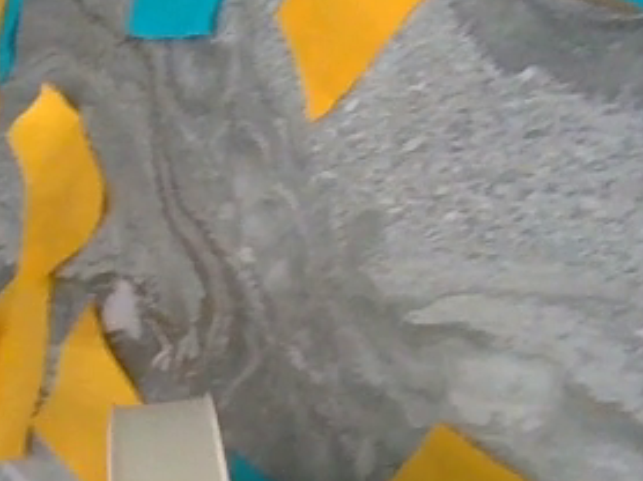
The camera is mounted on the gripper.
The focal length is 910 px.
- depth of the point at (x=558, y=276)
- 7 inches
- From the camera, how far is the point at (x=567, y=82)?
- 7 inches
- How far apart are the point at (x=544, y=308) and the point at (x=567, y=82) in real space, point to point?
- 2 inches
- How far into the scene is the point at (x=38, y=304), counting from the camera?
- 12 inches
